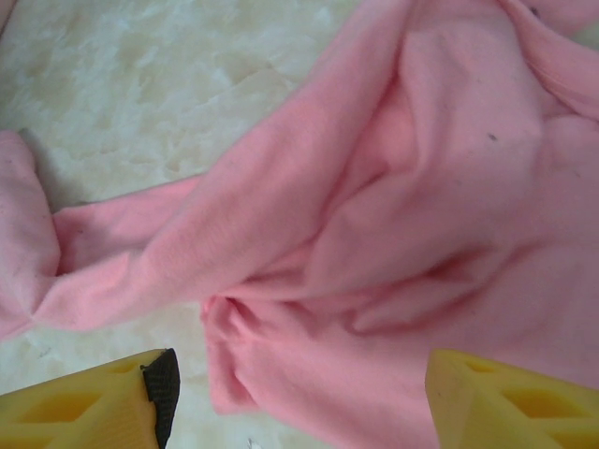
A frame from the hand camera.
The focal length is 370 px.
<question>What's the camera depth reading for the spot at (479, 330)?</question>
<answer>~16.1 cm</answer>
<question>What's the camera depth reading for the spot at (448, 260)?</question>
<answer>~17.0 cm</answer>
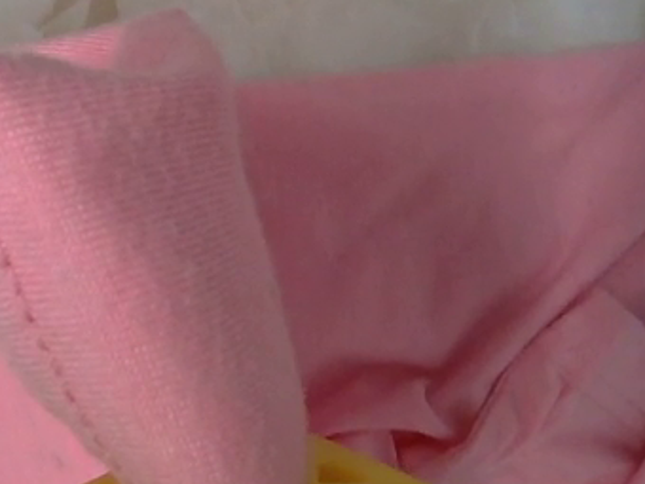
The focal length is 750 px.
<question>What's the camera depth reading for the spot at (346, 353)?</question>
<answer>~20.3 cm</answer>
<question>What's the camera depth reading for the spot at (211, 361)?</question>
<answer>~5.9 cm</answer>
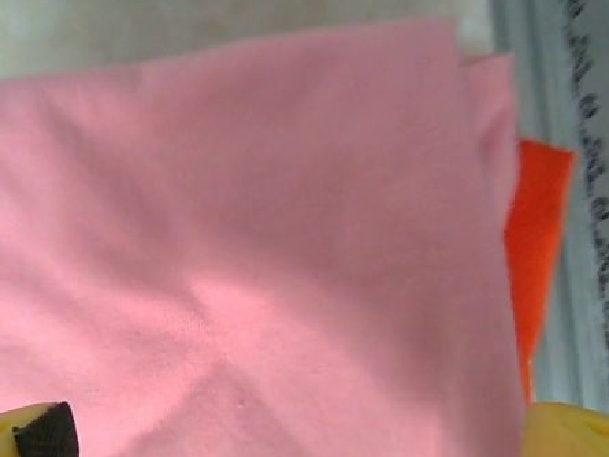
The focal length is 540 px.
<question>What's the camera depth reading for the spot at (95, 40)?</question>
<answer>~22.6 cm</answer>
<question>What's the camera depth reading for the spot at (55, 123)?</question>
<answer>~14.2 cm</answer>
